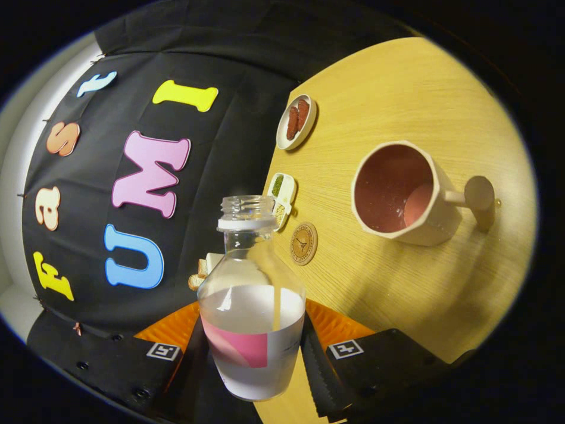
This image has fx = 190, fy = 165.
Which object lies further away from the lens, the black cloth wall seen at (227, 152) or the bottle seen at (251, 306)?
The black cloth wall.
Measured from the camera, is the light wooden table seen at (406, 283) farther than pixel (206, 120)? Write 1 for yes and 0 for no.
0
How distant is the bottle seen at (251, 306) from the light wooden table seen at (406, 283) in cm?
21.3 centimeters.
